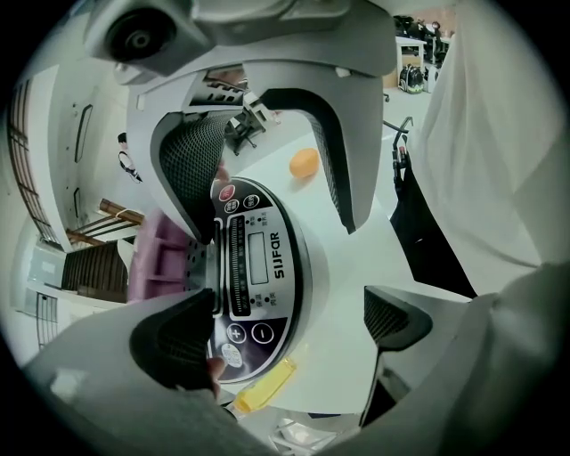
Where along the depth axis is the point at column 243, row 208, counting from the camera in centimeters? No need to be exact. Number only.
12

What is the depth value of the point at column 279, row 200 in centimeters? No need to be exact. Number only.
12

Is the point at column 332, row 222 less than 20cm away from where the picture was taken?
No.

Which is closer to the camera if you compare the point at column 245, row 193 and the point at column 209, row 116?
point at column 209, row 116

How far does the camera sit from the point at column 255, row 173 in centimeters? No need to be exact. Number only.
47

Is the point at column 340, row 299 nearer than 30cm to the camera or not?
Yes.

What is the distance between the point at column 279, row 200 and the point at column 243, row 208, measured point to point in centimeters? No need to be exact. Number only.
3

